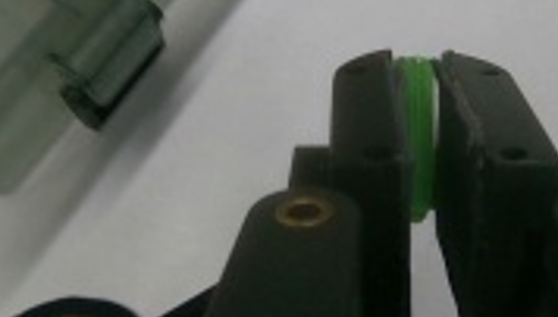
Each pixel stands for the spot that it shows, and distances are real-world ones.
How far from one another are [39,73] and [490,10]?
11.5 cm

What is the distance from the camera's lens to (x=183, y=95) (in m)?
0.17

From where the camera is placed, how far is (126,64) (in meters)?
0.15

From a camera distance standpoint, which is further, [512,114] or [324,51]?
[324,51]

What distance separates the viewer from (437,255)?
0.16 m

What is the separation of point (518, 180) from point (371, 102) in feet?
0.08

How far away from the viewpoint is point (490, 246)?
0.270 feet

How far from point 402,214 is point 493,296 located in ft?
0.05

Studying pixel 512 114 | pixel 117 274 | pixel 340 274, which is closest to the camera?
pixel 340 274

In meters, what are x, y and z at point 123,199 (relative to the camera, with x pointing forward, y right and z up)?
(0.166, -0.036, -0.010)

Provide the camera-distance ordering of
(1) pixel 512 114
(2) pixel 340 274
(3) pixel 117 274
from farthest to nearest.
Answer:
1. (3) pixel 117 274
2. (1) pixel 512 114
3. (2) pixel 340 274

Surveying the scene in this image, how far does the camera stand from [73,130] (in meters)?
0.17

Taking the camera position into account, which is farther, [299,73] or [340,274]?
[299,73]

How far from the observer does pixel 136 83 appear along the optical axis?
163mm

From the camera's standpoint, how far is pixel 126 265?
162 millimetres

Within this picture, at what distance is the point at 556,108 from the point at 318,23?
0.222 ft

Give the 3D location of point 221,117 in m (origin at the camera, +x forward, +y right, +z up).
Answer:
(0.172, -0.014, 0.010)

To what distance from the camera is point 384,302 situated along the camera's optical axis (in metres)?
0.09

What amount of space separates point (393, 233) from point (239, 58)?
0.10 meters

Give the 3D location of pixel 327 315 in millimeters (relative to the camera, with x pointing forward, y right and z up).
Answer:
(63, 5, -15)

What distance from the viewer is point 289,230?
0.08 m

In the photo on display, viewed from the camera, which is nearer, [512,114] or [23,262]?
[512,114]

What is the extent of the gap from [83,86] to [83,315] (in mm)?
81
